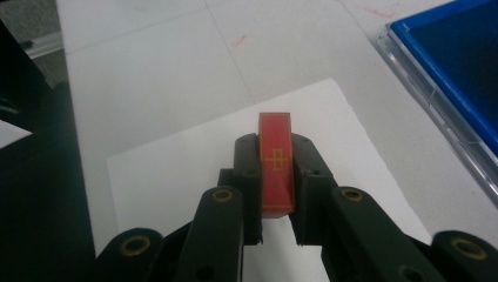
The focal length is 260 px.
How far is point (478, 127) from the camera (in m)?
0.13
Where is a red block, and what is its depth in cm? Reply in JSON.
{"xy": [276, 161], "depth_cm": 8.8}
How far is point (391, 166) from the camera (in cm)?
14.0
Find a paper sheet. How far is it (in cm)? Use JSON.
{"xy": [176, 170], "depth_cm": 14.5}
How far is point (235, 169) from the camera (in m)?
0.08
